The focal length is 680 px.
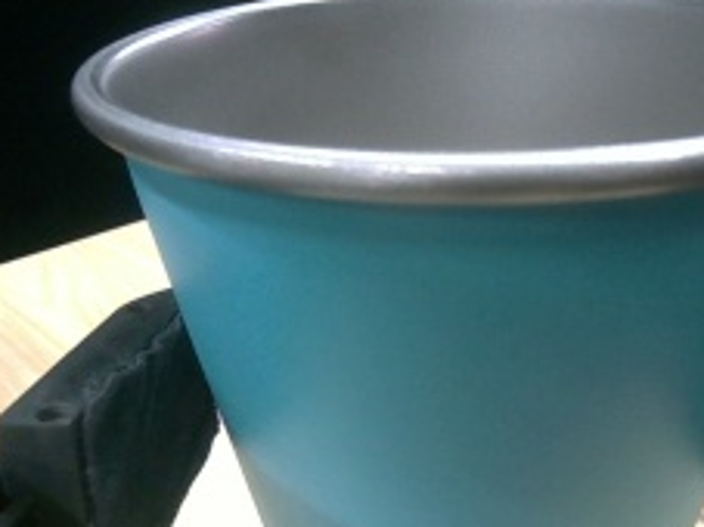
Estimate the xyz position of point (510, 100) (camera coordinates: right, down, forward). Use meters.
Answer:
(0.028, -0.029, 0.118)

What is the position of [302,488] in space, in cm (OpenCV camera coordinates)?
(-0.5, 2.3, 6.9)

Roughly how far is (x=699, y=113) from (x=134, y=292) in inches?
15.65

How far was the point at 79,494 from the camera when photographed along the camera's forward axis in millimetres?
67

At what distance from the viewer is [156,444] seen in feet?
0.261

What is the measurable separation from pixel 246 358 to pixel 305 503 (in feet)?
0.062

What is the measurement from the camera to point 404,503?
0.204ft

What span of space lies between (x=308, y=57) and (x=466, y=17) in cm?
2.9

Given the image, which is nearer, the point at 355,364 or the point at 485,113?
the point at 355,364

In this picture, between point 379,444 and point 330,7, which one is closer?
point 379,444

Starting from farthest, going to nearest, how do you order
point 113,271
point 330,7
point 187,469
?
point 113,271 → point 330,7 → point 187,469

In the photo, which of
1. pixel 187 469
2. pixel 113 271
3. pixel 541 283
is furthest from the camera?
pixel 113 271

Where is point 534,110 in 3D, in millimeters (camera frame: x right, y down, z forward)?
(32, -27, 115)

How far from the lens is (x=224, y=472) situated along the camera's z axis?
29.9 cm

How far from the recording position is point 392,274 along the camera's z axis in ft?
0.157

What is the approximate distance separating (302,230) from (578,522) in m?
0.039

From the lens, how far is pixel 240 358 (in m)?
0.064

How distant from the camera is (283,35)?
0.350 feet

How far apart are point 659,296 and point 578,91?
70 millimetres

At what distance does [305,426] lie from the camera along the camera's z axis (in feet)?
0.204

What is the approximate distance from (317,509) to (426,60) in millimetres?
82

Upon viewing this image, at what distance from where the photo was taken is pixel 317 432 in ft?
0.203

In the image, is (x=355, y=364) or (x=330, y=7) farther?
(x=330, y=7)
